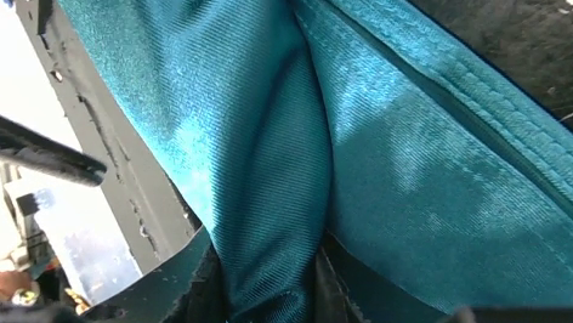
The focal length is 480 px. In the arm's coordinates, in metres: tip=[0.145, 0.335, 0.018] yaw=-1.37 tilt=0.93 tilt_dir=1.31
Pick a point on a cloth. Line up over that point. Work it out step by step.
Cloth: at (300, 101)
Spot straight below the gripper: (281, 216)
Gap right in the image ~ 0.018 m
Gap up in the image ~ 0.047 m
Image right, in the arm's axes = (cos(yaw), sin(yaw)) = (cos(-1.37), sin(-1.37)) = (0.199, -0.980)
Image up, in the arm's axes = (-sin(yaw), cos(yaw)) = (0.980, 0.199)
Move = gap right * image right + gap up * image up = 0.018 * (0.199, -0.980) + 0.047 * (0.980, 0.199) = (0.050, -0.008) m
Target = tip + move = (0.145, 0.335) + (0.050, -0.008) = (0.195, 0.327) m
Distance to move = sqrt(0.050**2 + (-0.008)**2) = 0.051 m
Lined up to begin with (within 0.02 m)? 0.051 >= 0.02, so no
